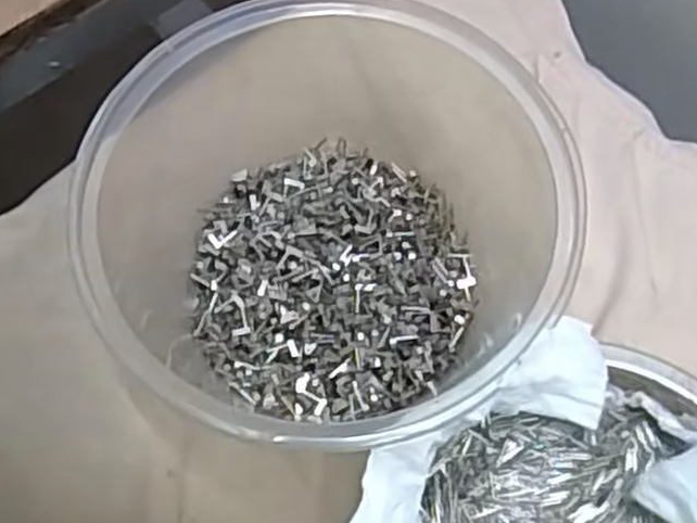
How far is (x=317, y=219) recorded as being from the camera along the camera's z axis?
293mm

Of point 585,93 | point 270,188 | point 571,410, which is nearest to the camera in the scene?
point 571,410

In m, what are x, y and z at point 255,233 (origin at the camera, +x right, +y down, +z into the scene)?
(-0.033, -0.010, 0.295)

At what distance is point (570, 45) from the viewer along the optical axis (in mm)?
352

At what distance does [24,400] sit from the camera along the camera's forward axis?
28.4cm

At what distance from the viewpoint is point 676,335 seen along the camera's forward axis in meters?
0.296

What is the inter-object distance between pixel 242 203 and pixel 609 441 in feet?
0.490

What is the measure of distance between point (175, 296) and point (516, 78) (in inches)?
5.50

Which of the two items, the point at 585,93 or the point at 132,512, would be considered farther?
the point at 585,93

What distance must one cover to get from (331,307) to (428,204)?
2.16 inches

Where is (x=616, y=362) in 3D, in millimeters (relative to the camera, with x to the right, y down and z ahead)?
(85, 32, 269)

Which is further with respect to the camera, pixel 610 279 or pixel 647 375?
pixel 610 279

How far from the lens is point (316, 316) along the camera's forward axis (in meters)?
0.285

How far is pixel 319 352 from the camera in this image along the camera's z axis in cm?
28.6

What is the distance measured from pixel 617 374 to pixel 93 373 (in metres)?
0.174

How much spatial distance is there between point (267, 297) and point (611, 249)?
0.128 metres

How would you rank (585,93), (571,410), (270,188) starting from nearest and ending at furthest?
1. (571,410)
2. (270,188)
3. (585,93)

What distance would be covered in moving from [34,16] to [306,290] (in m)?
0.151

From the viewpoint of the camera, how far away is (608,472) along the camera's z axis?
0.274 meters

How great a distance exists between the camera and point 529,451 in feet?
0.916

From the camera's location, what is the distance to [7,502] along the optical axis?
270 millimetres

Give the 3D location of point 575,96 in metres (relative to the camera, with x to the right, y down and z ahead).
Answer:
(0.093, -0.068, 0.340)
